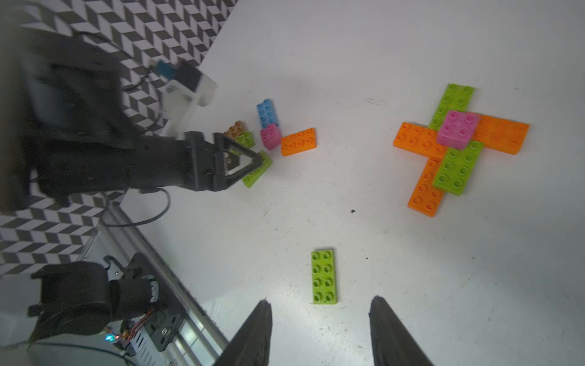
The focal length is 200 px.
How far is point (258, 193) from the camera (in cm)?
34.1
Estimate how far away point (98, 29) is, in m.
0.407
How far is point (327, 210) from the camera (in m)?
0.287
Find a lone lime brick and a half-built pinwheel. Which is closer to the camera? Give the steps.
Lone lime brick: pixel (324, 277), depth ≈ 26.2 cm
Half-built pinwheel: pixel (458, 129), depth ≈ 23.2 cm
Depths: 23.2 < 26.2
Closer: half-built pinwheel
